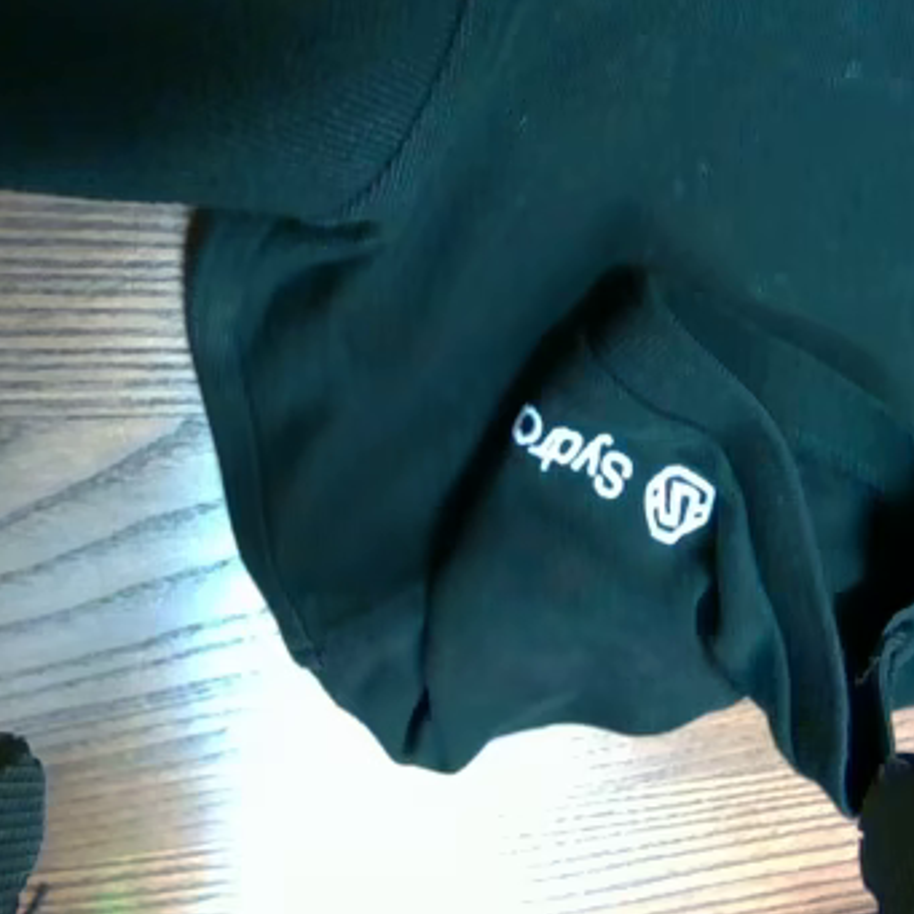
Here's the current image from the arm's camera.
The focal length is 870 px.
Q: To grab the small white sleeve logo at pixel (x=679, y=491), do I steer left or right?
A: Right.
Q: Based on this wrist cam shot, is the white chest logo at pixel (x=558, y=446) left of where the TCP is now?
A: No.
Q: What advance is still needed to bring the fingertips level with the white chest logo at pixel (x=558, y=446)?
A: Approx. 9 cm.
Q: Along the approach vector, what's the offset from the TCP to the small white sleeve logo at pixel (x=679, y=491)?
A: Approx. 9 cm.
